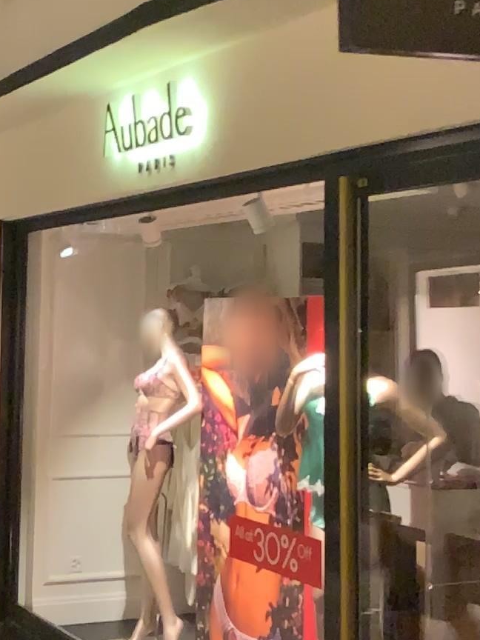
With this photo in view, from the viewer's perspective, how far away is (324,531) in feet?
13.2

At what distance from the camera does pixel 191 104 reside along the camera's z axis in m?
4.58

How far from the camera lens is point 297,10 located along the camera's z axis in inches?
148

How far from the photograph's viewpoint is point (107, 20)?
4.48m

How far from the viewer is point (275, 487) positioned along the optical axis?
4.68 metres

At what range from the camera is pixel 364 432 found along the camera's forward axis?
408cm

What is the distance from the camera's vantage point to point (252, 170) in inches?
166

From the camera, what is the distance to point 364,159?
3815 millimetres
